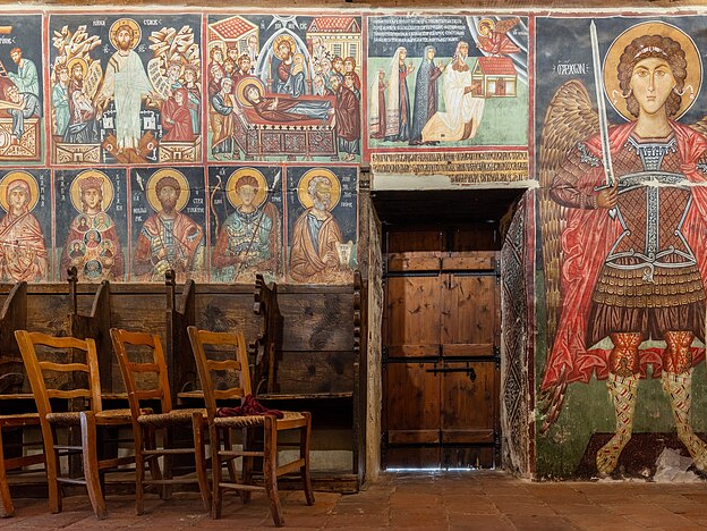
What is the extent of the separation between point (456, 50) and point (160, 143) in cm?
215

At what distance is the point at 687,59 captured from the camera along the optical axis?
5777 mm

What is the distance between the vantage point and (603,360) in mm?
5642

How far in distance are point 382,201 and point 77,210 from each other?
2.13 meters

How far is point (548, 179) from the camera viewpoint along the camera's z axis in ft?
18.8

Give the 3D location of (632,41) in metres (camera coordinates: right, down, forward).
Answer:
(1.92, -1.54, 5.78)

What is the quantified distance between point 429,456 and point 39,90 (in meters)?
3.89

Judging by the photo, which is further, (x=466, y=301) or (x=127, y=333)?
(x=466, y=301)

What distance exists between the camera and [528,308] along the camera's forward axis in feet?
18.7

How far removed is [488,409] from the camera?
6373 mm

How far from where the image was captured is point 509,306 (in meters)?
6.15

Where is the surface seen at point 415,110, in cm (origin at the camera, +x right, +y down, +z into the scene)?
(43, -107, 578)

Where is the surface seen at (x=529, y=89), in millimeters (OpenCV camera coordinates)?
(1211, -1211, 5772)

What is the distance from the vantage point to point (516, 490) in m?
5.23

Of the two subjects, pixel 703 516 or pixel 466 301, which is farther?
pixel 466 301

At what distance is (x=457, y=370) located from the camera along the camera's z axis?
6375 mm

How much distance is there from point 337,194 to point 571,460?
238 cm

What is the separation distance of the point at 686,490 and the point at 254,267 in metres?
3.10

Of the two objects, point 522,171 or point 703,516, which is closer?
point 703,516

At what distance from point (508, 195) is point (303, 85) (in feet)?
5.31

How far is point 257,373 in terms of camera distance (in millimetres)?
5082
